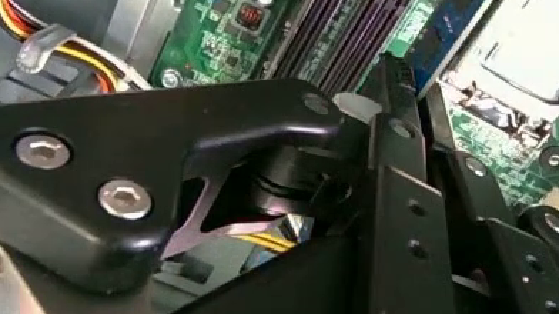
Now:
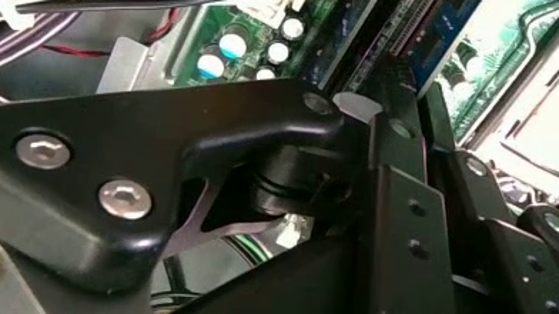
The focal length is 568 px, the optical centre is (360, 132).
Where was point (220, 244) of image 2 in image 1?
hidden
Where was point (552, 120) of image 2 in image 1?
[528, 41]
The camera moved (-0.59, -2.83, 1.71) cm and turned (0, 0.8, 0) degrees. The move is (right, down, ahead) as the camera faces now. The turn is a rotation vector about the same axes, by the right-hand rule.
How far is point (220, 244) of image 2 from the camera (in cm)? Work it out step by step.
Same point in image 1: hidden, so can't triangulate
Depth ~ 22.2 cm
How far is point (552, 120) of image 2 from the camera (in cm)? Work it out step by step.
Same point in image 1: (528, 41)
Lens distortion: small
Without the rotation = (528, 41) rotated by (0, -0.8, 0) degrees = (519, 41)
Shift in y = 41 - 120 = -79 px
Pixels from centre = 41 - 132 = -91 px
Depth = (focal length * move down - pixels from centre * move ahead) / shift = (568 * (-2.83) - (-91) * 1.71) / (-79) = (-1607.44 - (-155.61)) / (-79) = -1451.83 / (-79) = 18.4 cm
